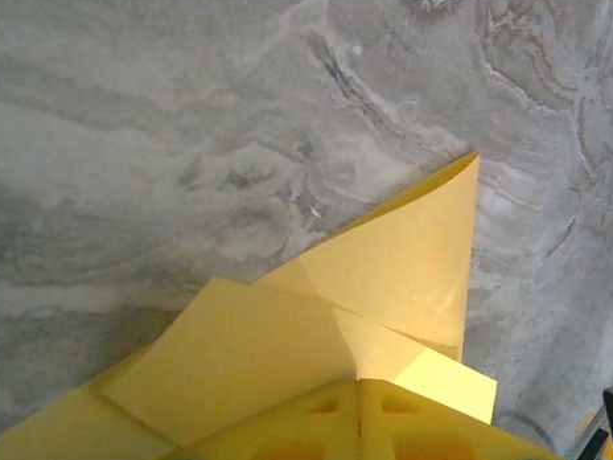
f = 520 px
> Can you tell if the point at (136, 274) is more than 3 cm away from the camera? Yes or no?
Yes.
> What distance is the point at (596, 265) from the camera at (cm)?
23 cm.
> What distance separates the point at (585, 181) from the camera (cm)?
17 cm.
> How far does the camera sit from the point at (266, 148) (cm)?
6 cm.
